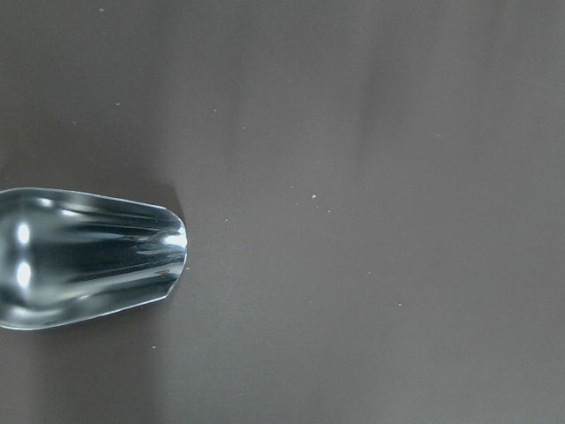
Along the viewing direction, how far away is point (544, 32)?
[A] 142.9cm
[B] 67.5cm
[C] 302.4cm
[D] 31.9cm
D
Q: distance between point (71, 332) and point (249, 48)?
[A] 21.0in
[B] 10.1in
B
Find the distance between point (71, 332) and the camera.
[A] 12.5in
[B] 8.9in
A
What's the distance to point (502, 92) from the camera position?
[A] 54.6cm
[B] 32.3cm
B
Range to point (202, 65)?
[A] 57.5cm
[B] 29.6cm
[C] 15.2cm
B
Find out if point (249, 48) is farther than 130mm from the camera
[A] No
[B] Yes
B
